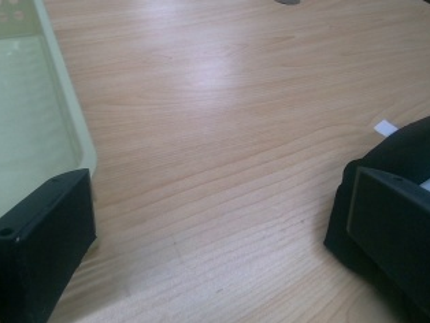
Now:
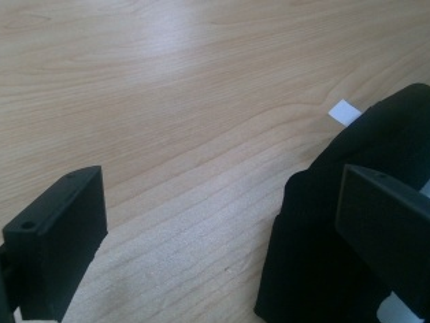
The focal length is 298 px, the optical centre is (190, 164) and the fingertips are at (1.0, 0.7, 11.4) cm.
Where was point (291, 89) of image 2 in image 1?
[343, 114]
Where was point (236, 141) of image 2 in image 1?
[305, 145]
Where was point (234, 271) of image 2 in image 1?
[307, 223]
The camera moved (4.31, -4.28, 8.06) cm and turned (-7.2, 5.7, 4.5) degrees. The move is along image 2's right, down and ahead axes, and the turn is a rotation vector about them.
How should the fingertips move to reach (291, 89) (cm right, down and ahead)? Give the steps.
Match in image 1: (343, 114)
Lens distortion: small
With the camera's turn undone = (343, 114) rotated by (7.2, -5.7, -4.5) degrees = (306, 67)
Shift in y = 67 - 89 = -22 px
Pixels from centre = 67 - 164 = -97 px
Depth = (focal length * move down - pixels from centre * move ahead) / shift = (298 * (-4.28) - (-97) * 8.06) / (-22) = (-1275.44 - (-781.82)) / (-22) = -493.62 / (-22) = 22.4 cm
Right of the camera = (x - centre x) * depth / focal length = (291 - 190) * 22.4 / 298 = 7.6 cm
Down from the camera = (y - centre y) * depth / focal length = (89 - 164) * 22.4 / 298 = -5.6 cm
From the fingertips = (right, down, depth) - fingertips = (7.6, -5.6, 22.4) - (1.0, 0.7, 11.4) = (6.6, -6.3, 11.0) cm
Between the fingers? no
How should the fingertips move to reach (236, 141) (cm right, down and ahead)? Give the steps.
Match in image 1: (305, 145)
Lens distortion: small
With the camera's turn undone = (305, 145) rotated by (7.2, -5.7, -4.5) degrees = (271, 100)
Shift in y = 100 - 141 = -41 px
Pixels from centre = 100 - 164 = -64 px
Depth = (focal length * move down - pixels from centre * move ahead) / shift = (298 * (-4.28) - (-64) * 8.06) / (-41) = (-1275.44 - (-515.84)) / (-41) = -759.6 / (-41) = 18.5 cm
Right of the camera = (x - centre x) * depth / focal length = (236 - 190) * 18.5 / 298 = 2.9 cm
Down from the camera = (y - centre y) * depth / focal length = (141 - 164) * 18.5 / 298 = -1.4 cm
From the fingertips = (right, down, depth) - fingertips = (2.9, -1.4, 18.5) - (1.0, 0.7, 11.4) = (1.9, -2.1, 7.1) cm
Between the fingers? no
